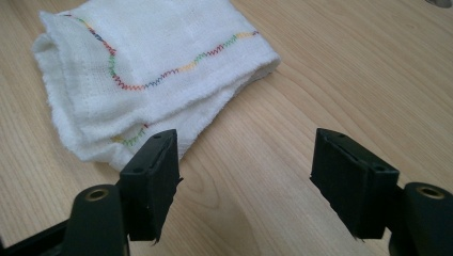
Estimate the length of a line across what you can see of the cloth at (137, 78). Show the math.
Actual size ≈ 15.9 cm
Edges: (48, 95), (276, 53)
Size in pixels = √((276 − 48)² + (95 − 53)²) = 232 px
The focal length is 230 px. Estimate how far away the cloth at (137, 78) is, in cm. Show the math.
Depth = focal length × actual size ÷ size in pixels = 230 × 15.9 ÷ 232 = 15.8 cm
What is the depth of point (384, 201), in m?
0.068
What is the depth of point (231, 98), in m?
0.179
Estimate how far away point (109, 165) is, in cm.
14.1
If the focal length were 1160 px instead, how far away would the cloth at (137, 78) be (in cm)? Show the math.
Depth = focal length × actual size ÷ size in pixels = 1160 × 15.9 ÷ 232 = 79.5 cm
